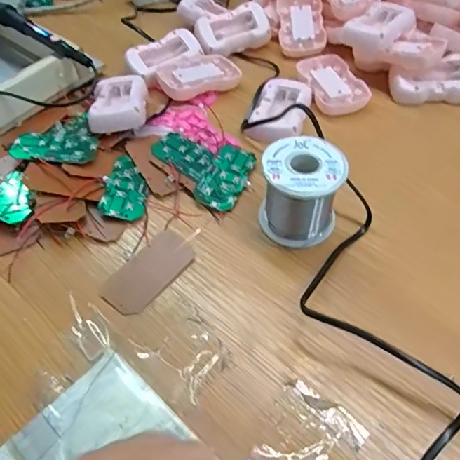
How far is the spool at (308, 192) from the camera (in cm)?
34.3
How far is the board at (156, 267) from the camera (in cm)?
33.9
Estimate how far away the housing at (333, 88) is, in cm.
47.2
